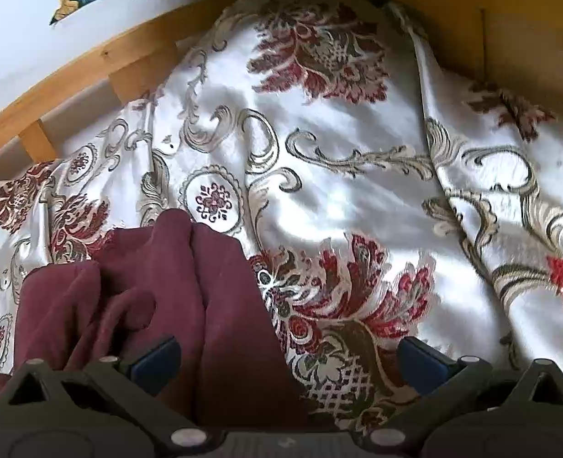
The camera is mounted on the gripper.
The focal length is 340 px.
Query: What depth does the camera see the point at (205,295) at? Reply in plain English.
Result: The estimated depth of the point at (205,295) from the camera is 0.231 meters.
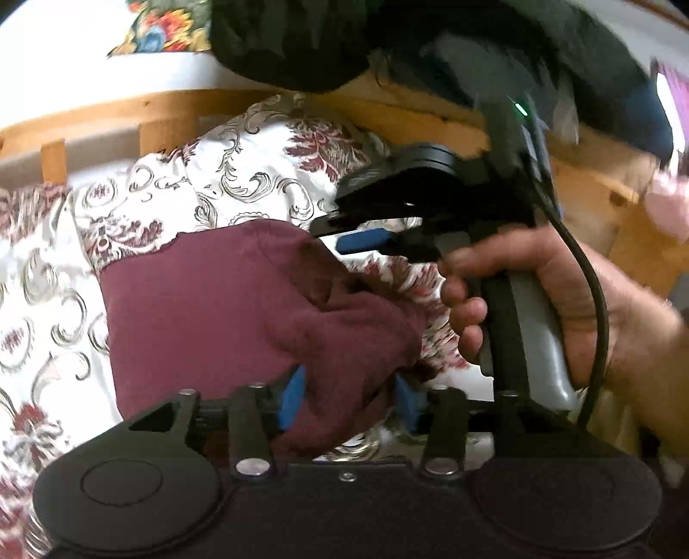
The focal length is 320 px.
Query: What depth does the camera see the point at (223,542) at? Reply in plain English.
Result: The estimated depth of the point at (223,542) from the camera is 0.038 meters.
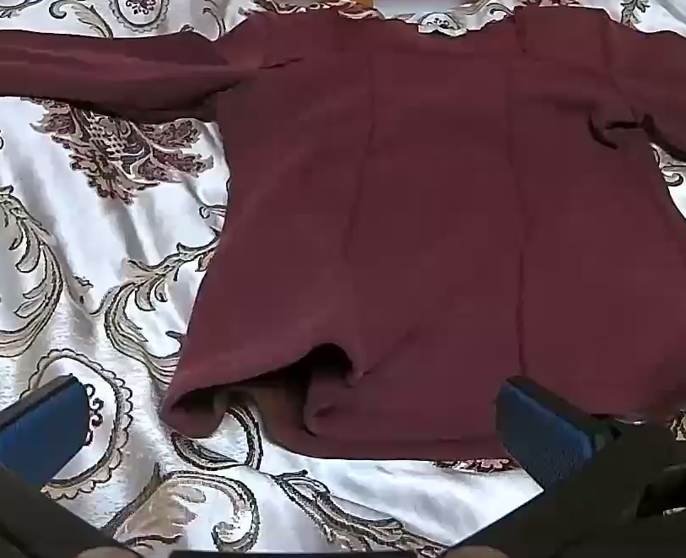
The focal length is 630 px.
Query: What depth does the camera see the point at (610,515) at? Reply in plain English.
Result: The estimated depth of the point at (610,515) from the camera is 0.070 meters.
